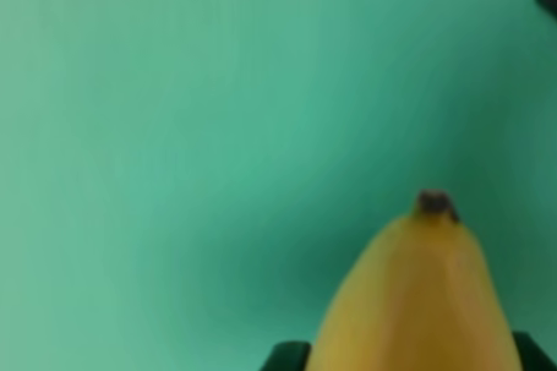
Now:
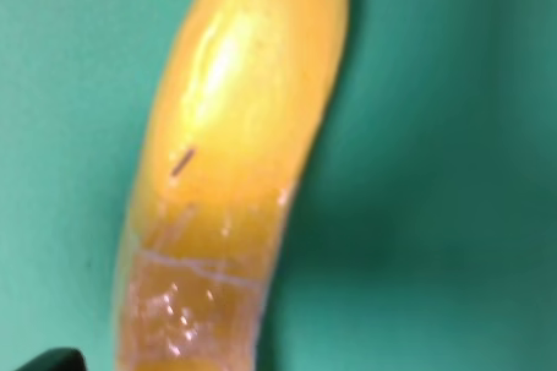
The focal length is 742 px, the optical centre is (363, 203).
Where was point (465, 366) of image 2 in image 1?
[368, 204]
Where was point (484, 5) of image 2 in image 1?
out of view
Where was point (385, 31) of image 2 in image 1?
out of view
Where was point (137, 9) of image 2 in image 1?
out of view
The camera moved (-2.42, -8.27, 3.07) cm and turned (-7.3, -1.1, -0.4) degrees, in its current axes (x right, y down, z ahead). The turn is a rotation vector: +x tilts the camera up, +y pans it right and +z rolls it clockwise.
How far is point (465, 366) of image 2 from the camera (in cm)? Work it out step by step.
Match in image 1: (368, 204)
Lens distortion: small
Without the rotation = (368, 204) rotated by (7.3, 1.1, 0.4) degrees = (383, 109)
Disparity in y = 109 − 366 = -257 px
Pixels from centre = 109 − 203 = -94 px
Depth = (focal length × move down − pixels from centre × move ahead) ÷ disparity = (742 × (-8.27) − (-94) × 3.07) ÷ (-257) = (-6136.34 − (-288.58)) ÷ (-257) = -5847.76 ÷ (-257) = 22.8 cm
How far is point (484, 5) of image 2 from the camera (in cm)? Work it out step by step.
Match in image 1: out of view, so can't triangulate
Depth ≈ 18.3 cm
